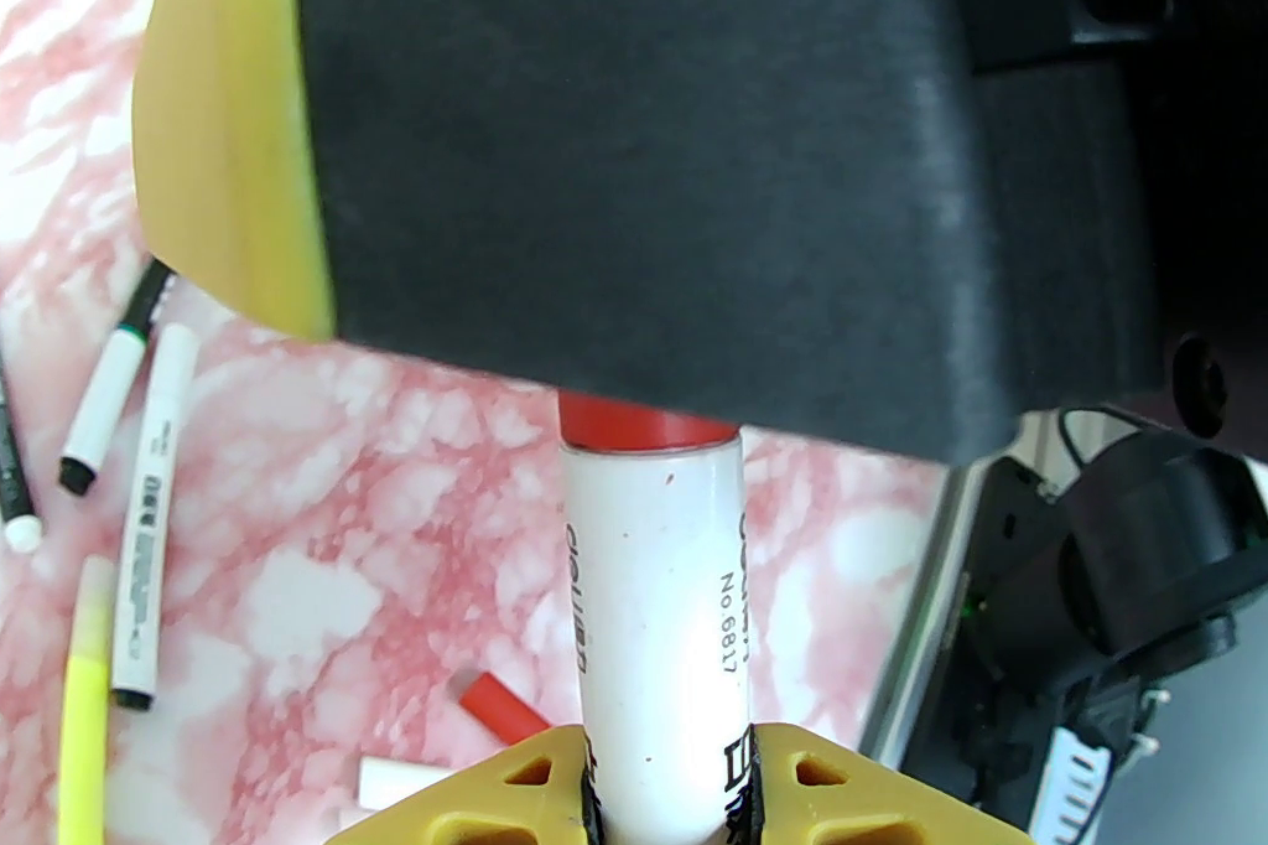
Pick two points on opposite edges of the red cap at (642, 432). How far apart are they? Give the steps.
True span ≈ 1.4 cm
Endpoints: (560, 417), (712, 445)
Span in pixels = √((712 - 560)² + (445 - 417)²) = 155 px
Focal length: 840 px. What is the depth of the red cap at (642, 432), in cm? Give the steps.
Depth = focal length · true span / span in pixels = 840 · 1.4 / 155 = 7.6 cm
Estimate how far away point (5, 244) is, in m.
0.269
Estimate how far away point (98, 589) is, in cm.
21.4
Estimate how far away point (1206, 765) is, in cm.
34.2
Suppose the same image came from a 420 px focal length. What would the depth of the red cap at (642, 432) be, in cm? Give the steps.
Depth = focal length · true span / span in pixels = 420 · 1.4 / 155 = 3.8 cm
